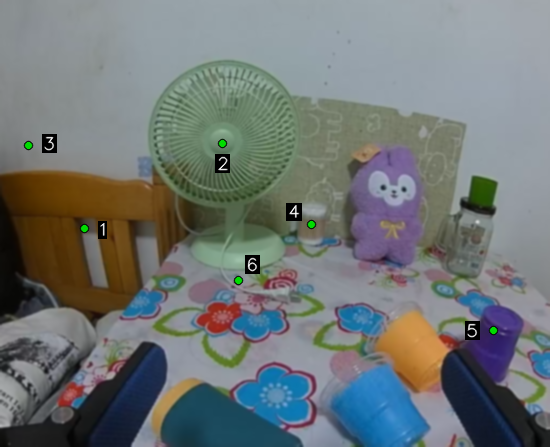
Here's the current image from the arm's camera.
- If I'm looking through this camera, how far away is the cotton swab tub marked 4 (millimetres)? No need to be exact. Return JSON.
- {"result_mm": 643}
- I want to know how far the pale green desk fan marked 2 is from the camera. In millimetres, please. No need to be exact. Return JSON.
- {"result_mm": 433}
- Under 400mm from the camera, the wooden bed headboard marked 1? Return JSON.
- {"result": false}
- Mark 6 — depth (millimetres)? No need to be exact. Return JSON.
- {"result_mm": 514}
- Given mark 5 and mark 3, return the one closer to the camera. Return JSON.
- {"result": "mark 5"}
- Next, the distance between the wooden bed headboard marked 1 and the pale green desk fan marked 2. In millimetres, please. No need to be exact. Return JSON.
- {"result_mm": 515}
